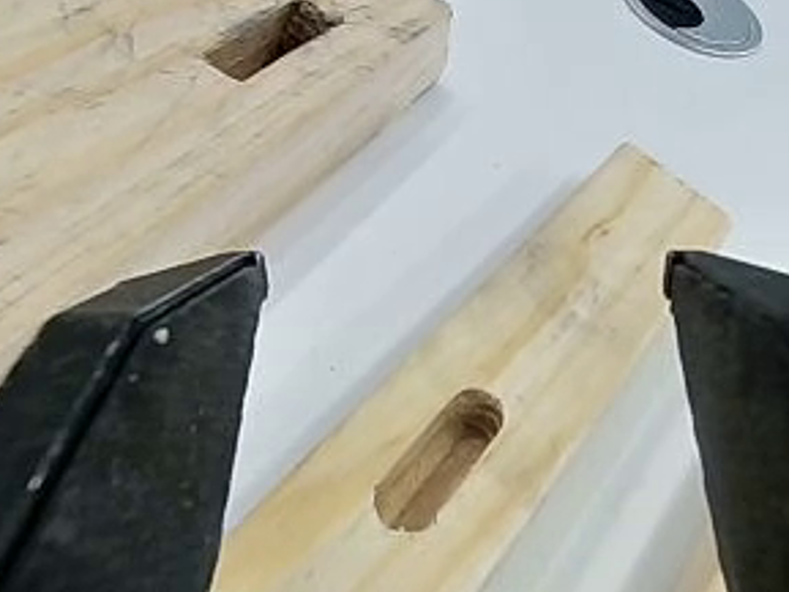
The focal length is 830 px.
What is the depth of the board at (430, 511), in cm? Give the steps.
Physical size ≈ 3.4 cm
Edge pixels: (326, 441), (498, 557)
Size in pixels = √((498 − 326)² + (557 − 441)²) = 207 px
Distance from the camera = focal length × physical size ÷ size in pixels = 830 × 3.4 ÷ 207 = 13.6 cm
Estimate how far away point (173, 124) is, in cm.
17.0
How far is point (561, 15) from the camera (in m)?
0.292
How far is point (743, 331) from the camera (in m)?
0.079
